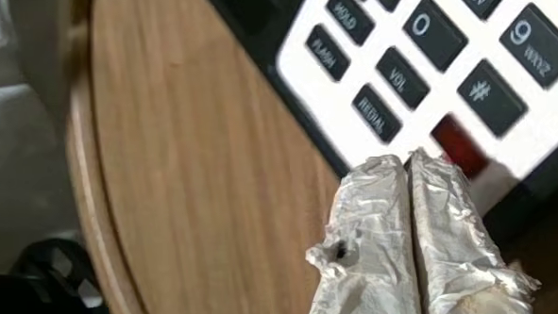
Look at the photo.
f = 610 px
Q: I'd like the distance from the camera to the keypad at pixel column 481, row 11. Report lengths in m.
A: 0.126 m
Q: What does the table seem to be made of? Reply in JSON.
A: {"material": "wood or wood-look laminate"}
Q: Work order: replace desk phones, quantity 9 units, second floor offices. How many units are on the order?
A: The work order lists 9 units.
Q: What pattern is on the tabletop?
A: Wood grain
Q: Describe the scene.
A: A desk phone with dark buttons on a white panel sits on a wooden surface with a curved edge. Two gripper fingers wrapped in wrinkled, silvery-white material reach in from the bottom, close to a red button. The area to the left, past the table edge, is dark and blurry.
